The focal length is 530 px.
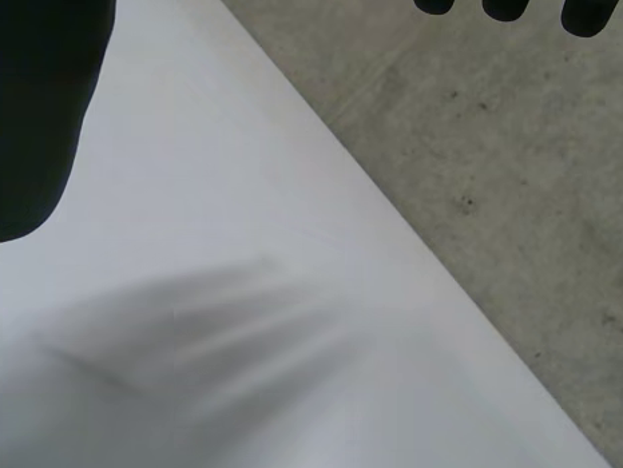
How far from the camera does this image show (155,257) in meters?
0.281

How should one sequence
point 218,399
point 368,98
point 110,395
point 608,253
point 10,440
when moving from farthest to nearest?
point 368,98 > point 608,253 > point 218,399 > point 110,395 > point 10,440

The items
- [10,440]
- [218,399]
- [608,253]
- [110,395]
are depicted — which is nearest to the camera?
[10,440]

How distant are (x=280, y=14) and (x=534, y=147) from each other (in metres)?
0.406

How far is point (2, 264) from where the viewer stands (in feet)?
0.707

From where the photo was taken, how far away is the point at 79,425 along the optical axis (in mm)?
194

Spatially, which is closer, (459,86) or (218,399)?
(218,399)

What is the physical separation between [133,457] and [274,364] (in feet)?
0.332

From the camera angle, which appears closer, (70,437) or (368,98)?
(70,437)

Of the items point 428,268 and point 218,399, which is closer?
point 218,399

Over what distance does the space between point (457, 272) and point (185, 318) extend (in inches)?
17.93

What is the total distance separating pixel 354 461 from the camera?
0.281 metres

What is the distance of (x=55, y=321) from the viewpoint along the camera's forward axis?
0.215 metres

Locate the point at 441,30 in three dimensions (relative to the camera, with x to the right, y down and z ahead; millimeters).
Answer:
(164, -257, 639)

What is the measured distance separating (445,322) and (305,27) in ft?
1.503

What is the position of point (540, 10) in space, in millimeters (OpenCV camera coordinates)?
(268, -261, 582)

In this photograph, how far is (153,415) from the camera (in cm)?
21.7

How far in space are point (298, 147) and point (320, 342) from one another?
28.5 centimetres

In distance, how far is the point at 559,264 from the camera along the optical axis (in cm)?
59.3

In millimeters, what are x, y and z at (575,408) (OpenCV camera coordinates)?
(301, 199, 596)

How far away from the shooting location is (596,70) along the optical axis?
0.559 meters

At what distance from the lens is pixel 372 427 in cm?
31.2

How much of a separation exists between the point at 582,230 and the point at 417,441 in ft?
1.208
